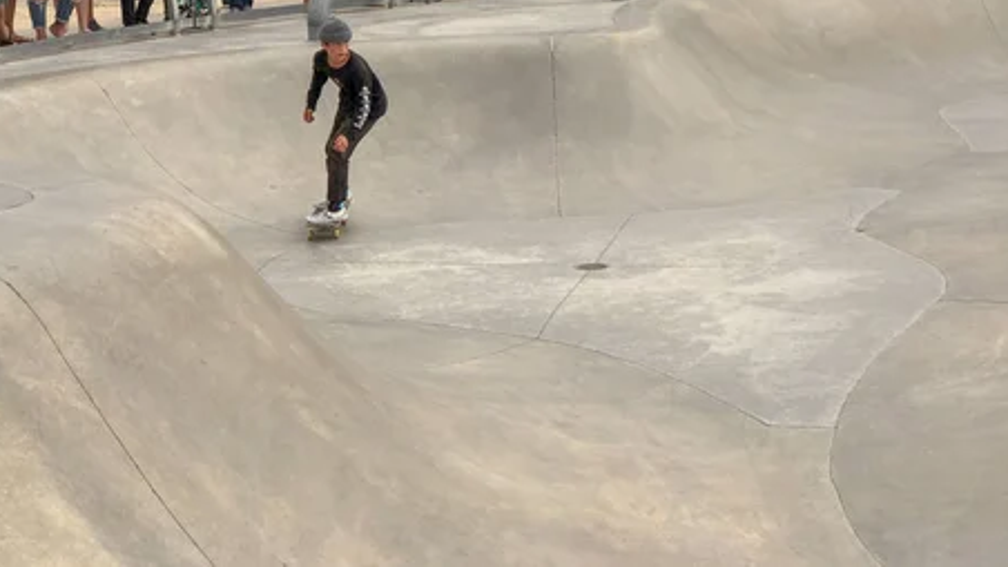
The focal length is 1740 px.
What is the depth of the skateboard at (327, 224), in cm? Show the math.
Opposite edges: (306, 221), (347, 221)
Real span: about 23.3 cm
Apparent span = 347 - 306 = 41 px
Depth = focal length * real span / apparent span = 1740 * 23.3 / 41 = 988.8 cm
